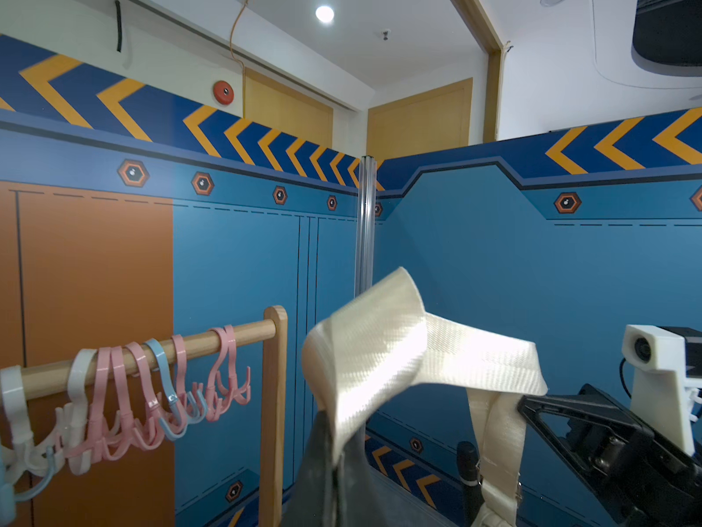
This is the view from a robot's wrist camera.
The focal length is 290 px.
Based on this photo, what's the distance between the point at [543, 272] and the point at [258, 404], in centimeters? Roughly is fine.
Approx. 74 centimeters.
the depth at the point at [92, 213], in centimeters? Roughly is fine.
Approx. 45 centimeters.
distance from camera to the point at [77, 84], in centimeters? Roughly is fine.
Approx. 42 centimeters.
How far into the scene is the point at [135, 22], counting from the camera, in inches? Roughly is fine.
Approx. 65 inches.
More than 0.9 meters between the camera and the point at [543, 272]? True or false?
False.
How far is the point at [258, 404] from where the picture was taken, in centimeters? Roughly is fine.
Approx. 74 centimeters.
